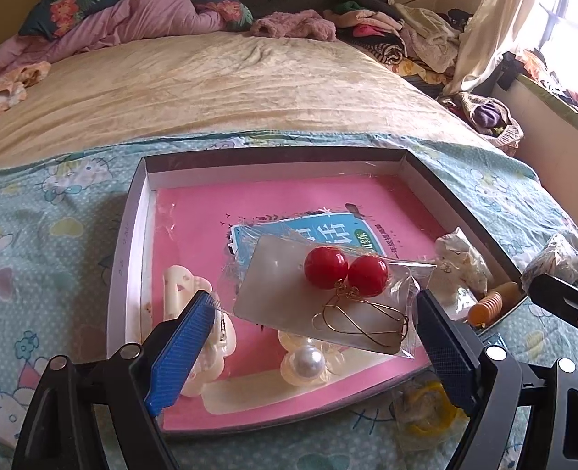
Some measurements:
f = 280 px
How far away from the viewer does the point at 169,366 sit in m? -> about 0.073 m
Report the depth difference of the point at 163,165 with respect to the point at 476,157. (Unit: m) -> about -0.164 m
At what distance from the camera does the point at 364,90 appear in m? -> about 0.615 m
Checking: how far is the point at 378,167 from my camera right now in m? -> about 0.317 m
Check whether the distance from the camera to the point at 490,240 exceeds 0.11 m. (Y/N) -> Y
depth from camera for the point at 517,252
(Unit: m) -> about 0.254 m
